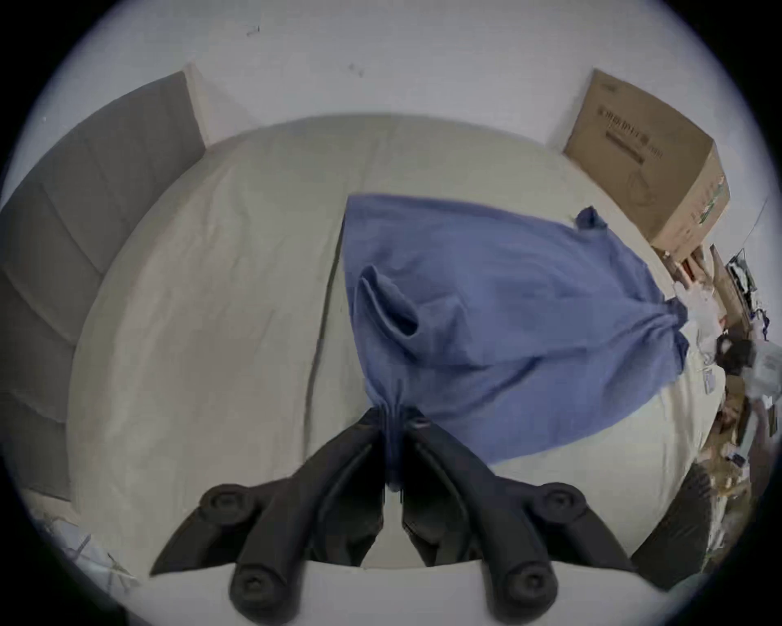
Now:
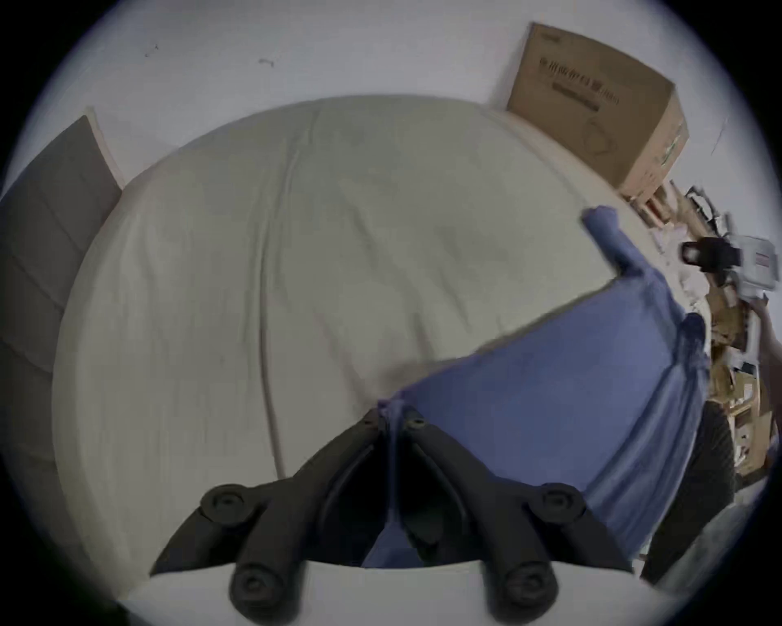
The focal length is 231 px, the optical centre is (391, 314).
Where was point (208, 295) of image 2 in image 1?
[307, 243]
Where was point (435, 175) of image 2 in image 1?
[480, 202]
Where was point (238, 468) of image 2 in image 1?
[298, 346]
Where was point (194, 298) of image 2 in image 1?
[296, 242]
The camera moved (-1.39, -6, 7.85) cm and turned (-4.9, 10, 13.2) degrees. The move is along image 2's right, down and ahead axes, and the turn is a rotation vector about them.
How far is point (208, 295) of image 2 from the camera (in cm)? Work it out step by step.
Same point in image 1: (307, 243)
Lens distortion: too large to triangulate
Depth by eye ≈ 14.6 cm
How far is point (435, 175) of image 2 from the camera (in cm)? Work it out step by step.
Same point in image 1: (480, 202)
Lens distortion: too large to triangulate
Depth by eye ≈ 24.1 cm
